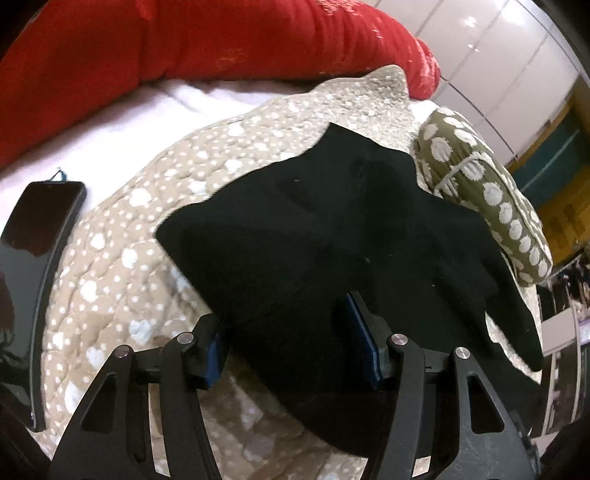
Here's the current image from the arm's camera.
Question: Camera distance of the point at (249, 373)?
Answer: 98mm

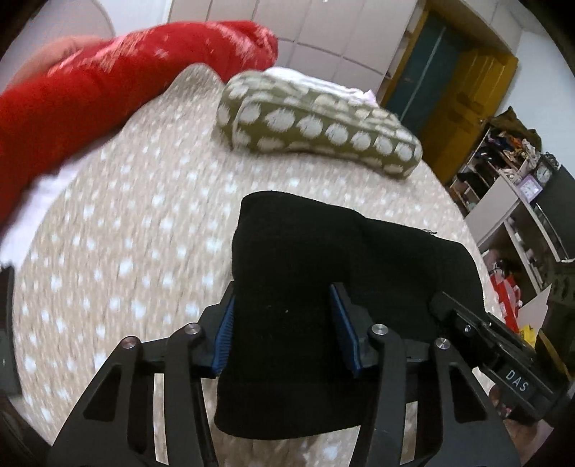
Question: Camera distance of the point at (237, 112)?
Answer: 286mm

